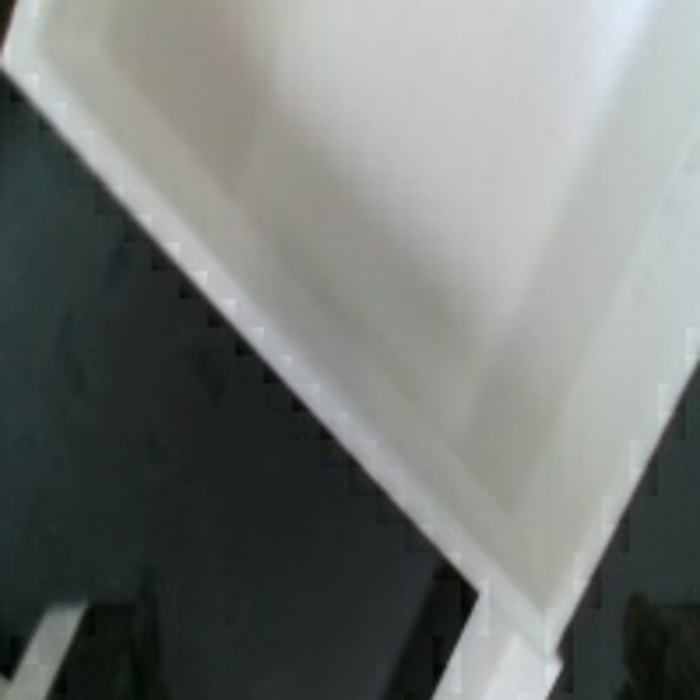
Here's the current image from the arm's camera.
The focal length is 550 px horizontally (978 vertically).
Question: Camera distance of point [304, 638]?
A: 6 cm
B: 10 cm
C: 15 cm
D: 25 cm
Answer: D: 25 cm

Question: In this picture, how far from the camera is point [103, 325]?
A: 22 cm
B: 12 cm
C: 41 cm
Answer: A: 22 cm

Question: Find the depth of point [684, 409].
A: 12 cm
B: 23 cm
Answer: B: 23 cm

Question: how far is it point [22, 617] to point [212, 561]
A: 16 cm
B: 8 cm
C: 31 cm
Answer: B: 8 cm

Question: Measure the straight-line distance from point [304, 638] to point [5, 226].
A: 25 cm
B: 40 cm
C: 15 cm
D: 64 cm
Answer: C: 15 cm

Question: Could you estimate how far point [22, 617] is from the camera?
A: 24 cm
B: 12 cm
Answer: A: 24 cm

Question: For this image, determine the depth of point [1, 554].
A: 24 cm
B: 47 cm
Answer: A: 24 cm

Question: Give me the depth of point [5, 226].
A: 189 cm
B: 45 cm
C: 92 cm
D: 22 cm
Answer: D: 22 cm

